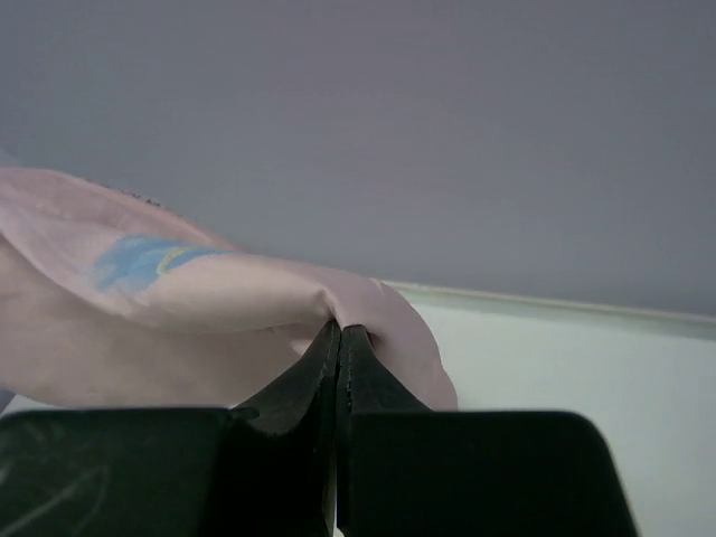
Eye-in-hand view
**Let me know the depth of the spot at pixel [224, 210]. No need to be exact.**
661 mm

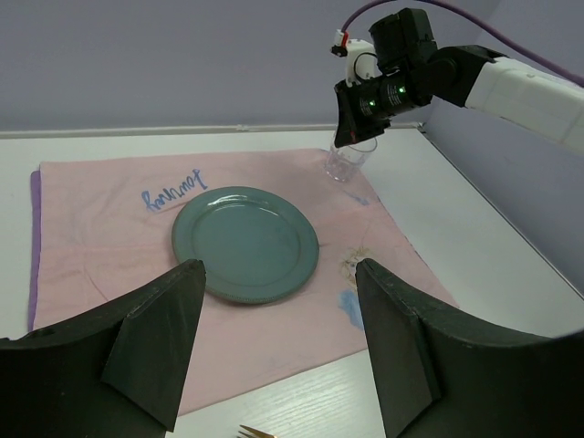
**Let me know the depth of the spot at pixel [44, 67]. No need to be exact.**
547 mm

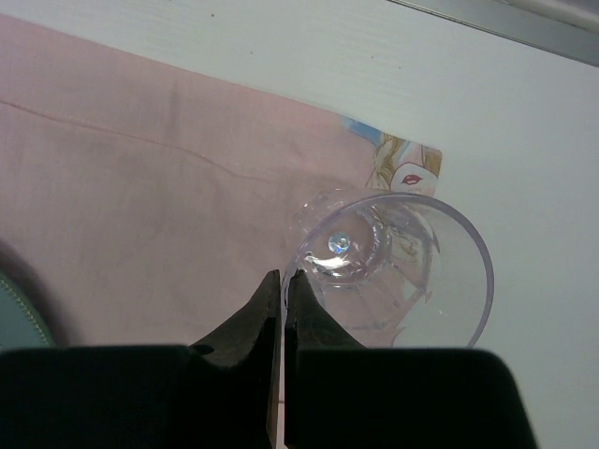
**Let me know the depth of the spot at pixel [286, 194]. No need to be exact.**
231 mm

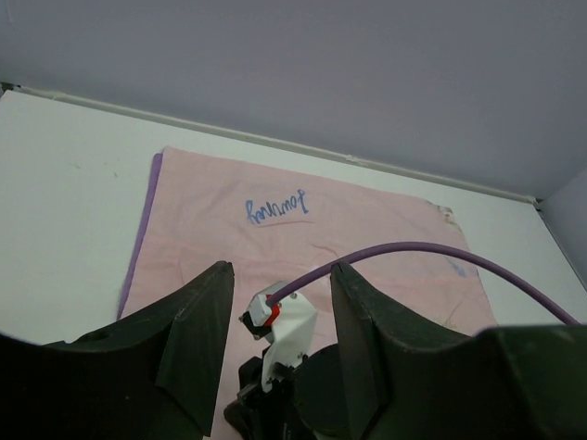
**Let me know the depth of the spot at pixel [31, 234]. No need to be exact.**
429 mm

